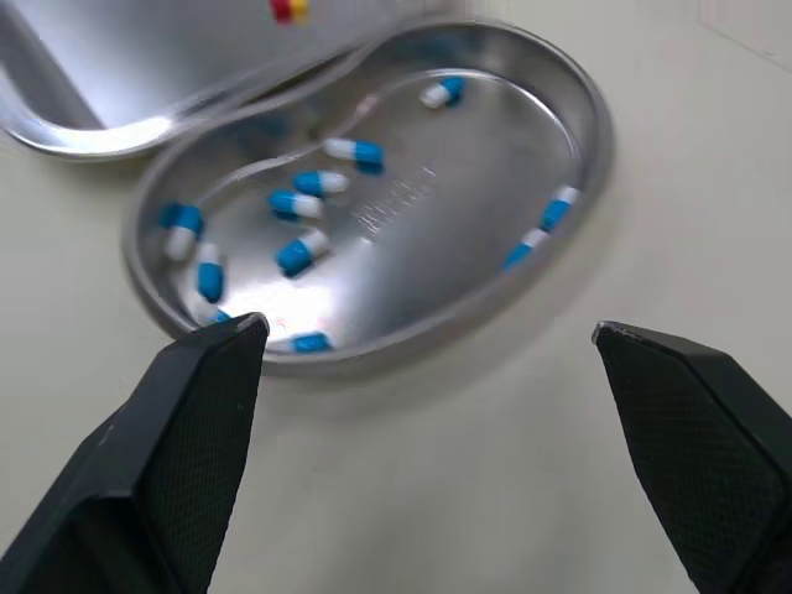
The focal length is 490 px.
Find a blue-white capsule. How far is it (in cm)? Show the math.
Position in the image: (188, 225)
Opposite edges: (172, 259), (196, 208)
Apparent size = √((196 − 172)² + (259 − 208)²) = 56 px
True size ≈ 2.1 cm
Distance = focal length × true size ÷ apparent size = 490 × 2.1 ÷ 56 = 18.4 cm
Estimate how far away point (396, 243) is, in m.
0.176
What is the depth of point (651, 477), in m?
0.082
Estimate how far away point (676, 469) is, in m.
0.074
